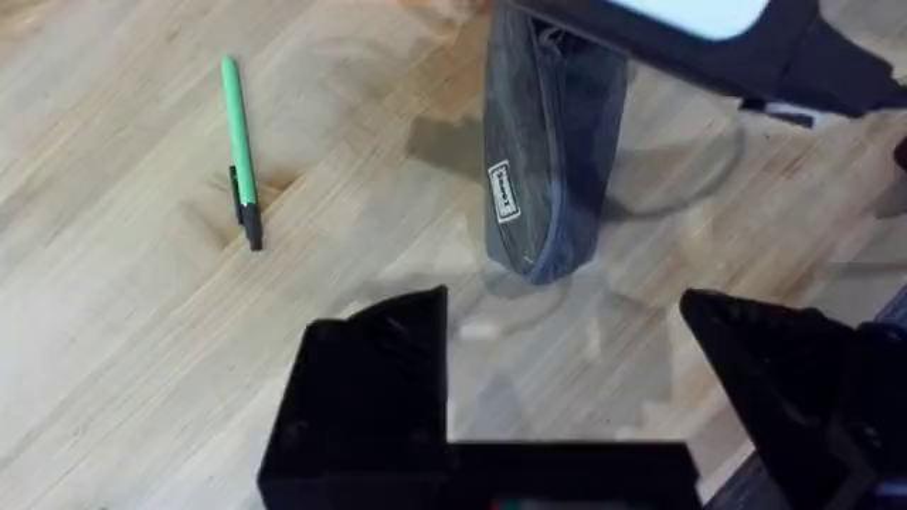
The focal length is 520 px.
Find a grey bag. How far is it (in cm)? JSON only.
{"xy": [556, 77], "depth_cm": 28.2}
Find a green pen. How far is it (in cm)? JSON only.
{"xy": [241, 170], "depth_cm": 36.5}
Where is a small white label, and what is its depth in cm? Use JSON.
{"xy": [499, 172], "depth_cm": 32.6}
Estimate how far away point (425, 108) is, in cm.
37.8
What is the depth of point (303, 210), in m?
0.370
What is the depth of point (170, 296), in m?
0.364
